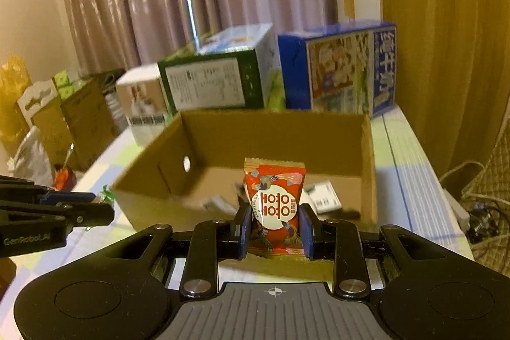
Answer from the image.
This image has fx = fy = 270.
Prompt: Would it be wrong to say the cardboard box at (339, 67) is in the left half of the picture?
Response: yes

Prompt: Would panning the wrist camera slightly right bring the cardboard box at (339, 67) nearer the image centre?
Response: yes

